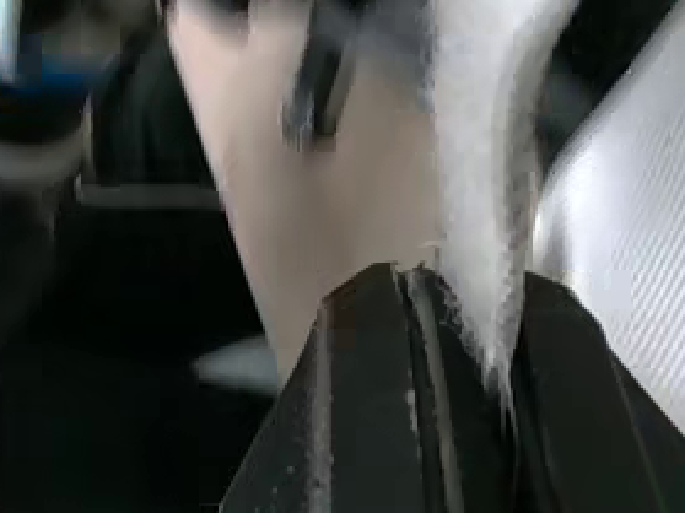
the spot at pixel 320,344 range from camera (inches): 3
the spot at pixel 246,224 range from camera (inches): 14
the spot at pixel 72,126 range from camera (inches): 13
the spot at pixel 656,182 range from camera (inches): 7
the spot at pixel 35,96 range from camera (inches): 12
